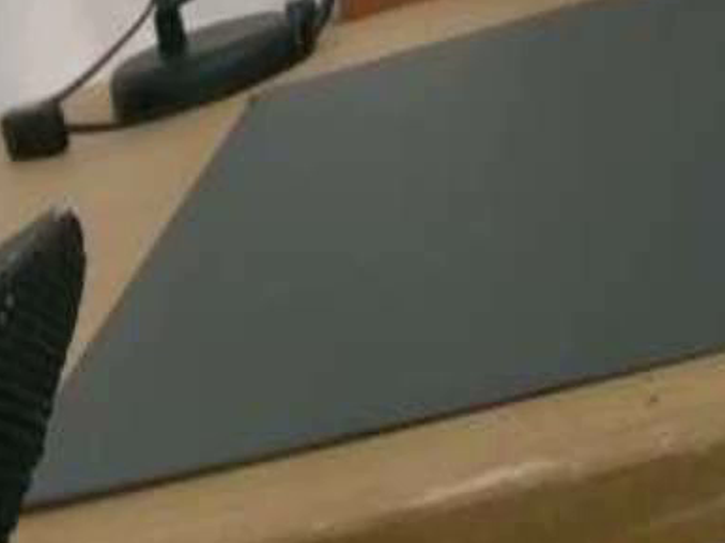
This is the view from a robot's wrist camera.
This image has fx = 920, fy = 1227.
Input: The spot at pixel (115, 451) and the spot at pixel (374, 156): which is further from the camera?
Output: spot at pixel (374, 156)
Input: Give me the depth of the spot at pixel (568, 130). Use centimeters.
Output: 37.2
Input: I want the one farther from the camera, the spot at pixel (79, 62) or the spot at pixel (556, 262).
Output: spot at pixel (79, 62)
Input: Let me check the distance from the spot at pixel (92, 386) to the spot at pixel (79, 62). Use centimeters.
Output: 61.4
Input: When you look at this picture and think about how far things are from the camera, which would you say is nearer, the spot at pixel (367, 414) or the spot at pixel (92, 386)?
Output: spot at pixel (367, 414)
